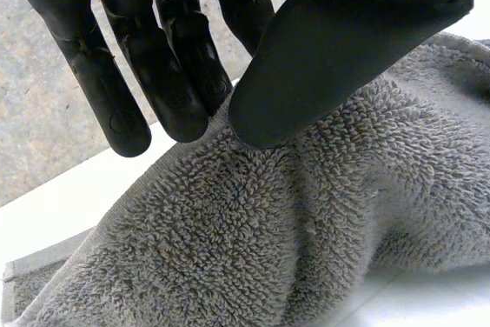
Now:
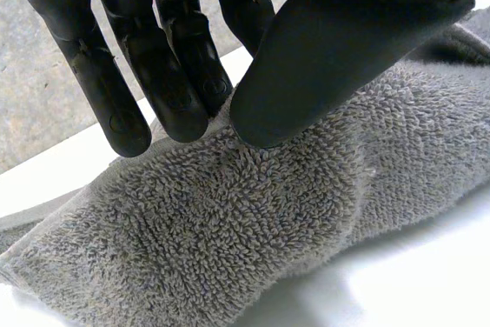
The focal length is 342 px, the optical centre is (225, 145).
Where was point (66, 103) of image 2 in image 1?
[86, 124]
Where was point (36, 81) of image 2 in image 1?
[58, 103]
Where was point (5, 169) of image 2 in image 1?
[26, 190]
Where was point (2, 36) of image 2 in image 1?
[26, 59]
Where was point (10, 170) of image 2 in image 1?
[32, 192]
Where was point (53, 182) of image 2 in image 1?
[74, 206]
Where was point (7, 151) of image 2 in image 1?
[28, 173]
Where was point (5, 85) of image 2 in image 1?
[28, 107]
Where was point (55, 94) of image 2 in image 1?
[76, 115]
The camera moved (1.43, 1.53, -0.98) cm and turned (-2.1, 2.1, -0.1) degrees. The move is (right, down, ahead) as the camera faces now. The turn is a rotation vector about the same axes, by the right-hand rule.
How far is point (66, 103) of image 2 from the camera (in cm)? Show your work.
Match in image 1: (86, 124)
Lens distortion: small
With the camera's turn undone = (86, 124) rotated by (2.1, -2.1, 0.1) degrees = (71, 111)
Shift in y = 111 - 103 = 8 px, too small to triangulate
Depth by eye ≈ 61.0 cm
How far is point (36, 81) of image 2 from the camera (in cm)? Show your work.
Match in image 1: (58, 103)
Lens distortion: small
With the camera's turn undone = (58, 103) rotated by (2.1, -2.1, 0.1) degrees = (41, 89)
Shift in y = 89 - 81 = 8 px, too small to triangulate
Depth by eye ≈ 58.2 cm
